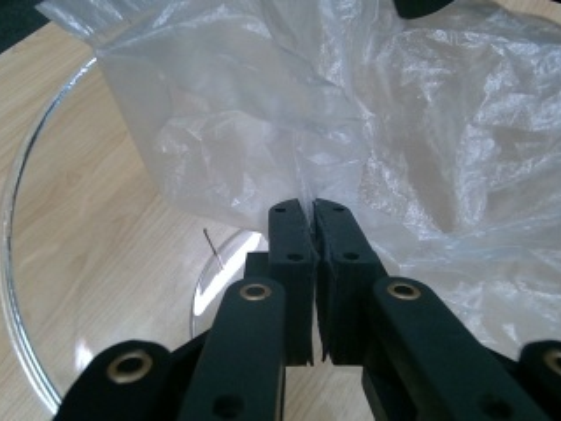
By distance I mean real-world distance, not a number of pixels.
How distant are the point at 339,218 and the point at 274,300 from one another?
41 millimetres

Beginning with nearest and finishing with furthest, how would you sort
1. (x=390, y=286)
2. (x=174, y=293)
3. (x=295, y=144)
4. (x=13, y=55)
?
1. (x=390, y=286)
2. (x=295, y=144)
3. (x=174, y=293)
4. (x=13, y=55)

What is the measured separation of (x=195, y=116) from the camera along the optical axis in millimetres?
154

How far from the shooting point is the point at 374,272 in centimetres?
8.1

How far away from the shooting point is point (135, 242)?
0.26 m

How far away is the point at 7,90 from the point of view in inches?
13.35

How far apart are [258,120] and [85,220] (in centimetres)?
18.6

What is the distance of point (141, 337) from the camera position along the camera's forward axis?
0.754 ft

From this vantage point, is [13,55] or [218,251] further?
[13,55]

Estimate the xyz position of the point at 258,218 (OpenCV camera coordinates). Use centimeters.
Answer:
(-0.9, 0.3, 15.1)

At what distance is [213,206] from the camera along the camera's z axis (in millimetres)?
161

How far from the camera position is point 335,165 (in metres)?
0.15

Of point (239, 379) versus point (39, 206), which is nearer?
point (239, 379)

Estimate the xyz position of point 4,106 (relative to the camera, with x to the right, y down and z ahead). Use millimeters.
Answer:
(-246, -93, 329)

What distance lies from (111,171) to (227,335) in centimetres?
26.7

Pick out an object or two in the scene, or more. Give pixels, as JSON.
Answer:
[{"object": "clear glass bowl", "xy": [14, 264]}, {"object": "film", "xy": [309, 186]}]

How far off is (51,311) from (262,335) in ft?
0.76

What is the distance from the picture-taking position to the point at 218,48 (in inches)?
5.97
